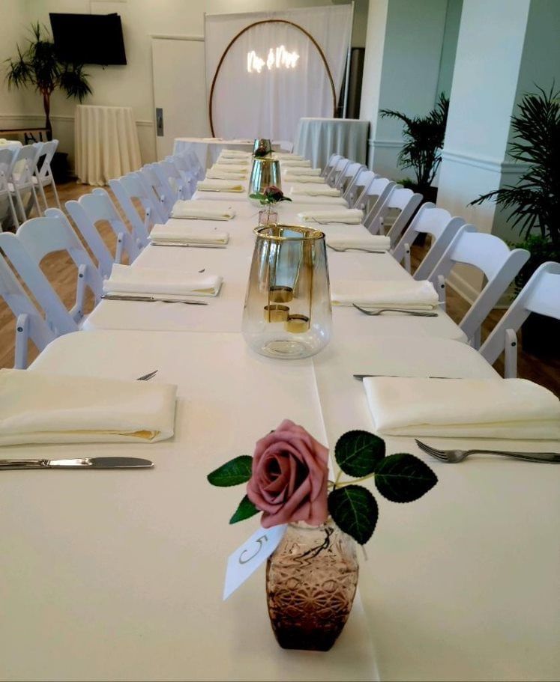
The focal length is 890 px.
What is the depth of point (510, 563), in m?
1.115
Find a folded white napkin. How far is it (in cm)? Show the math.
Pixel: (160, 282)
Edges: (106, 279), (220, 285)
Apparent size = sqrt((220 - 106)^2 + (285 - 279)^2) = 114 px
True size ≈ 23.2 cm
Distance = focal length * true size / apparent size = 890 * 23.2 / 114 = 181.1 cm
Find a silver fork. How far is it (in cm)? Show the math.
Pixel: (396, 311)
Edges: (351, 304), (437, 314)
Apparent size = sqrt((437 - 351)^2 + (314 - 304)^2) = 87 px
True size ≈ 17.1 cm
Distance = focal length * true size / apparent size = 890 * 17.1 / 87 = 174.9 cm
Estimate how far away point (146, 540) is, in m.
1.126
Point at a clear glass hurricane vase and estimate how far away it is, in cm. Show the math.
Pixel: (287, 293)
Edges: (285, 358), (290, 226)
Apparent size = sqrt((290 - 285)^2 + (358 - 226)^2) = 132 px
True size ≈ 22.0 cm
Distance = focal length * true size / apparent size = 890 * 22.0 / 132 = 148.3 cm
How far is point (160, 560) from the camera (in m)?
1.103
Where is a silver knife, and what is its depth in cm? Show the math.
Pixel: (148, 299)
Edges: (101, 296), (208, 304)
Apparent size = sqrt((208 - 101)^2 + (304 - 296)^2) = 107 px
True size ≈ 21.2 cm
Distance = focal length * true size / apparent size = 890 * 21.2 / 107 = 176.3 cm
